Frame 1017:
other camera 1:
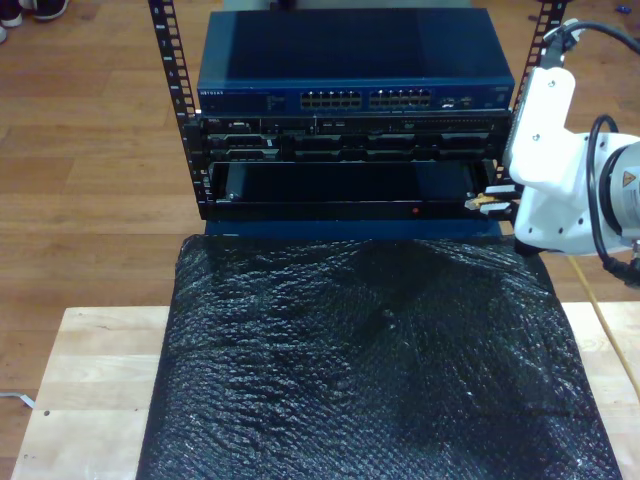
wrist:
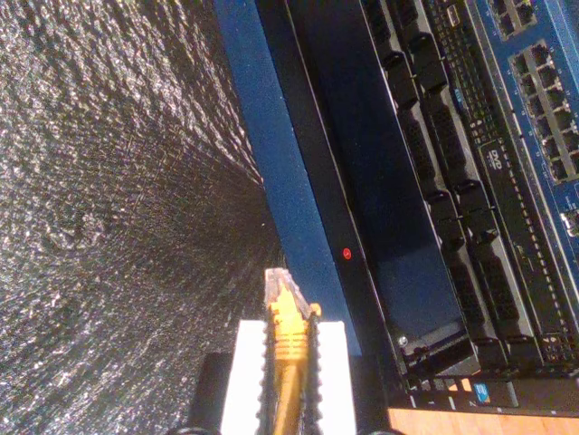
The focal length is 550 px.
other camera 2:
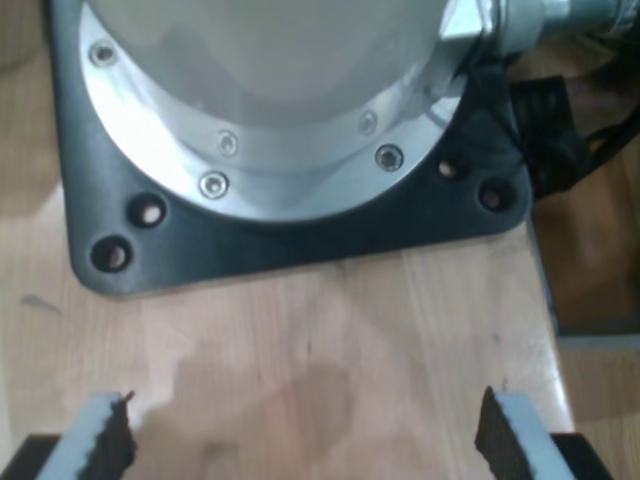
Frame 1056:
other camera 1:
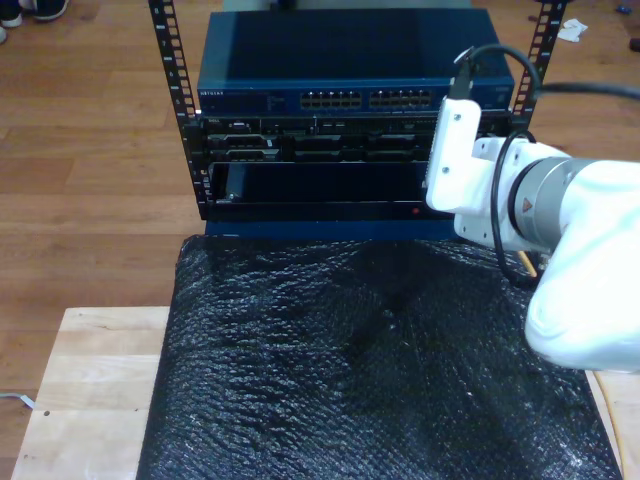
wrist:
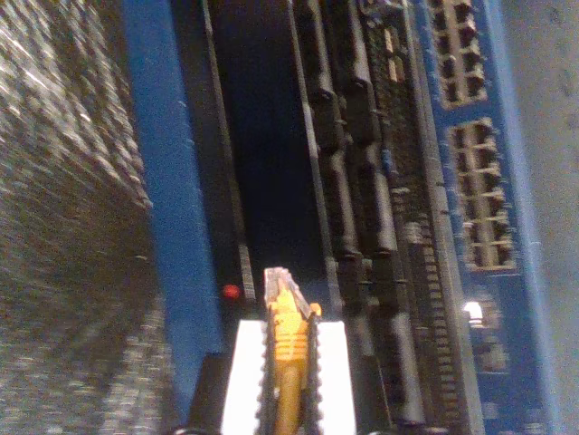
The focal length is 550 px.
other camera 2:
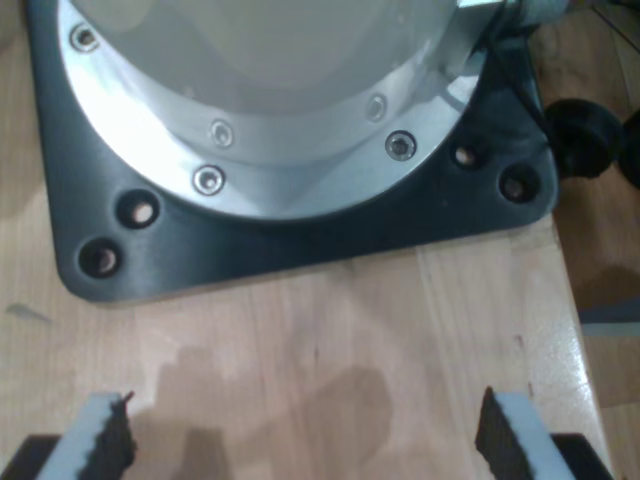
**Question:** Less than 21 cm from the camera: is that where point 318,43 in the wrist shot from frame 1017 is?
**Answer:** No

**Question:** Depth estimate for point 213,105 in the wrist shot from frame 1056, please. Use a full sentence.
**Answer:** The z-distance from the camera to point 213,105 in the wrist shot from frame 1056 is 46.6 cm.

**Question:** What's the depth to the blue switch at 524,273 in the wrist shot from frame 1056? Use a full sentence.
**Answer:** The distance from the camera to the blue switch at 524,273 in the wrist shot from frame 1056 comes out to 31.7 cm.

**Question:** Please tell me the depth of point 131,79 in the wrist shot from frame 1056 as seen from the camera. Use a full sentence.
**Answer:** Relative to the camera, point 131,79 in the wrist shot from frame 1056 sits at a depth of 40.0 cm.

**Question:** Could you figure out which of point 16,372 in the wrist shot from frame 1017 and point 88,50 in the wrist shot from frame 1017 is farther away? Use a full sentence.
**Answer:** Seen from the camera, of point 16,372 in the wrist shot from frame 1017 and point 88,50 in the wrist shot from frame 1017 the further one is point 88,50 in the wrist shot from frame 1017.

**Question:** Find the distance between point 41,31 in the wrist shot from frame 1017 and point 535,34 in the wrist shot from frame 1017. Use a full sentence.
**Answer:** Measured in 3D, the distance from point 41,31 in the wrist shot from frame 1017 to point 535,34 in the wrist shot from frame 1017 is 33.2 cm.

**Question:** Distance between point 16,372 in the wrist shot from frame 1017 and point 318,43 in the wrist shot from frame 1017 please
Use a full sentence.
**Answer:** In the real scene, point 16,372 in the wrist shot from frame 1017 and point 318,43 in the wrist shot from frame 1017 are separated by 36.0 cm, point to point.

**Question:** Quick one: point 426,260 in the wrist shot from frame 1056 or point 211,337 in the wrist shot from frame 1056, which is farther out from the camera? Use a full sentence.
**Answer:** Of the two, point 211,337 in the wrist shot from frame 1056 and point 426,260 in the wrist shot from frame 1056, the farther is point 211,337 in the wrist shot from frame 1056.

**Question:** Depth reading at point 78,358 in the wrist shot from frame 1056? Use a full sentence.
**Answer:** The range from the camera to point 78,358 in the wrist shot from frame 1056 is 34.6 cm.

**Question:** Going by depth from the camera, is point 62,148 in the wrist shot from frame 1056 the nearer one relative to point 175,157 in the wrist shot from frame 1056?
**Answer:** Yes

